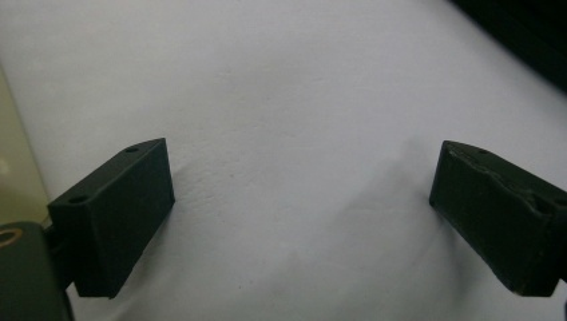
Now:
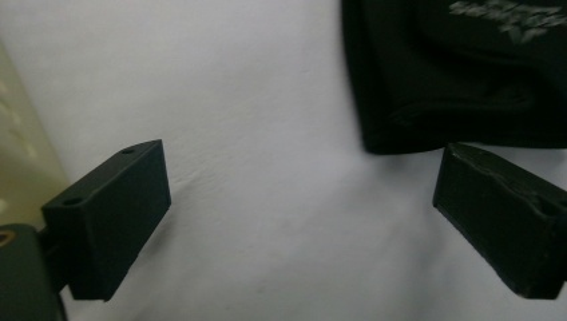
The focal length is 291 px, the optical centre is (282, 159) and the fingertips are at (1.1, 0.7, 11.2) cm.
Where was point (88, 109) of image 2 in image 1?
[79, 115]
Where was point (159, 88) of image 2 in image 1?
[157, 94]
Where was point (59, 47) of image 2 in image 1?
[54, 50]
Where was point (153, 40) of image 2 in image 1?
[153, 43]
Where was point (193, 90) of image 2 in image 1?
[194, 94]
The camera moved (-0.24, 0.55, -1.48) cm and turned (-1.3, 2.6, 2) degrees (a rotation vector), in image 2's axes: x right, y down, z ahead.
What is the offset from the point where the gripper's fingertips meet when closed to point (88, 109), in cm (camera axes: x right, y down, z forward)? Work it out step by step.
Match in image 1: (79, 115)
Lens distortion: small
Corrected for the turn = (79, 115) rotated by (1.3, -2.6, -2) degrees = (56, 114)
Parallax in x = 56 - 88 = -32 px
Pixels from centre = 56 - 282 = -226 px
Depth = (focal length * move right - pixels from centre * move ahead) / parallax = (291 * (-0.24) - (-226) * (-1.48)) / (-32) = (-69.84 - 334.48) / (-32) = -404.32 / (-32) = 12.6 cm
Right of the camera = (x - centre x) * depth / focal length = (88 - 282) * 12.6 / 291 = -8.4 cm
Down from the camera = (y - centre y) * depth / focal length = (109 - 159) * 12.6 / 291 = -2.2 cm
Offset = (right, down, depth) - fingertips = (-8.4, -2.2, 12.6) - (1.1, 0.7, 11.2) = (-9.5, -2.9, 1.4) cm
Would the fingertips close on that exact spot? no
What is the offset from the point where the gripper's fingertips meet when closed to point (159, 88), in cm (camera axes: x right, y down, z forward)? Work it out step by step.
Match in image 1: (157, 94)
Lens distortion: small
Corrected for the turn = (157, 94) rotated by (1.3, -2.6, -2) degrees = (138, 90)
Parallax in x = 138 - 159 = -21 px
Pixels from centre = 138 - 282 = -144 px
Depth = (focal length * move right - pixels from centre * move ahead) / parallax = (291 * (-0.24) - (-144) * (-1.48)) / (-21) = (-69.84 - 213.12) / (-21) = -282.96 / (-21) = 13.5 cm
Right of the camera = (x - centre x) * depth / focal length = (159 - 282) * 13.5 / 291 = -5.7 cm
Down from the camera = (y - centre y) * depth / focal length = (88 - 159) * 13.5 / 291 = -3.3 cm
Offset = (right, down, depth) - fingertips = (-5.7, -3.3, 13.5) - (1.1, 0.7, 11.2) = (-6.8, -4.0, 2.3) cm
Would the fingertips close on that exact spot? no
